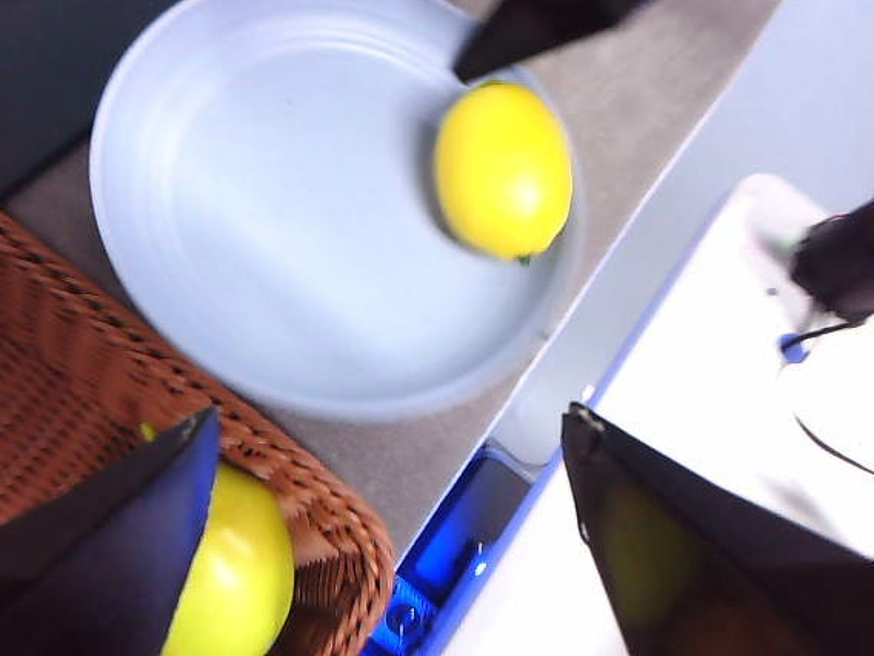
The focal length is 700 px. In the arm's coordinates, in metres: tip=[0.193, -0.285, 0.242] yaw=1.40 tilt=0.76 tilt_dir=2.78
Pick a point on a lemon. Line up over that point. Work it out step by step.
Lemon: at (236, 598)
Where the gripper would land: (318, 507)
Offset right in the image ~ -0.032 m
Offset up in the image ~ -0.034 m
Image right, in the arm's axes = (cos(yaw), sin(yaw)) = (cos(1.40), sin(1.40)) = (0.170, 0.985)
Image up, in the arm's axes = (-sin(yaw), cos(yaw)) = (-0.985, 0.170)
Move = offset right * image right + offset up * image up = -0.032 * (0.170, 0.985) + (-0.034) * (-0.985, 0.170) = (0.028, -0.037) m
Target = tip + move = (0.193, -0.285) + (0.028, -0.037) = (0.221, -0.322) m
Distance to move = sqrt(0.028**2 + (-0.037)**2) = 0.046 m
Already lined up (within 0.02 m)? 0.046 >= 0.02, so no
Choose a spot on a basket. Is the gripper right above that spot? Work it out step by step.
Basket: at (28, 379)
Where the gripper would land: (318, 507)
Offset right in the image ~ -0.137 m
Offset up in the image ~ 0.061 m
Image right, in the arm's axes = (cos(yaw), sin(yaw)) = (cos(1.40), sin(1.40)) = (0.170, 0.985)
Image up, in the arm's axes = (-sin(yaw), cos(yaw)) = (-0.985, 0.170)
Move = offset right * image right + offset up * image up = -0.137 * (0.170, 0.985) + 0.061 * (-0.985, 0.170) = (-0.083, -0.125) m
Target = tip + move = (0.193, -0.285) + (-0.083, -0.125) = (0.110, -0.410) m
Distance to move = sqrt((-0.083)**2 + (-0.125)**2) = 0.150 m
Lined up (within 0.02 m)? 0.150 >= 0.02, so no
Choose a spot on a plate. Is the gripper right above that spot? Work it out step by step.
Plate: at (266, 120)
Where the gripper would land: (318, 507)
Offset right in the image ~ -0.034 m
Offset up in the image ~ 0.211 m
Image right, in the arm's axes = (cos(yaw), sin(yaw)) = (cos(1.40), sin(1.40)) = (0.170, 0.985)
Image up, in the arm's axes = (-sin(yaw), cos(yaw)) = (-0.985, 0.170)
Move = offset right * image right + offset up * image up = -0.034 * (0.170, 0.985) + 0.211 * (-0.985, 0.170) = (-0.214, 0.002) m
Target = tip + move = (0.193, -0.285) + (-0.214, 0.002) = (-0.021, -0.283) m
Distance to move = sqrt((-0.214)**2 + 0.002**2) = 0.214 m
Lined up (within 0.02 m)? 0.214 >= 0.02, so no
